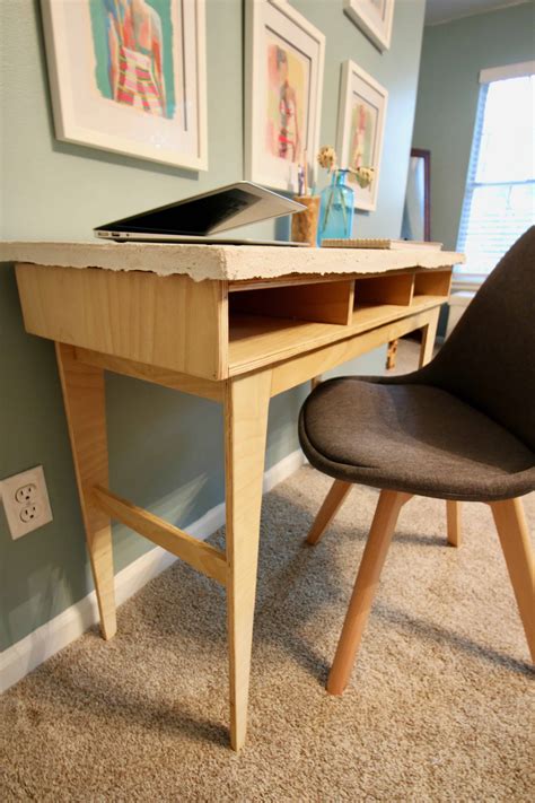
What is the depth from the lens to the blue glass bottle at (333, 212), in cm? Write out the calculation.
Opposite edges: (340, 169), (334, 240)
Physical span parallel to the image plane ≈ 20.1 cm
Apparent span = √((340 - 334)² + (240 - 169)²) = 71 px
Focal length ≈ 420 px
Depth = focal length × physical span / apparent span = 420 × 20.1 / 71 = 118.9 cm
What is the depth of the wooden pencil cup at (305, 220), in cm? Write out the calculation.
Opposite edges: (307, 195), (303, 244)
Physical span parallel to the image plane ≈ 12.4 cm
Apparent span = √((307 - 303)² + (244 - 195)²) = 49 px
Depth = focal length × physical span / apparent span = 420 × 12.4 / 49 = 106.3 cm
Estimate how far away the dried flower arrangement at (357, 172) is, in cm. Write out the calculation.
Opposite edges: (318, 152), (373, 181)
Physical span parallel to the image plane ≈ 16.4 cm
Apparent span = √((373 - 318)² + (181 - 152)²) = 62 px
Depth = focal length × physical span / apparent span = 420 × 16.4 / 62 = 111.1 cm
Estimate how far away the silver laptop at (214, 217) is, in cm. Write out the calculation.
Opposite edges: (95, 234), (306, 209)
Physical span parallel to the image plane ≈ 29.4 cm
Apparent span = √((306 - 95)² + (234 - 209)²) = 212 px
Depth = focal length × physical span / apparent span = 420 × 29.4 / 212 = 58.2 cm
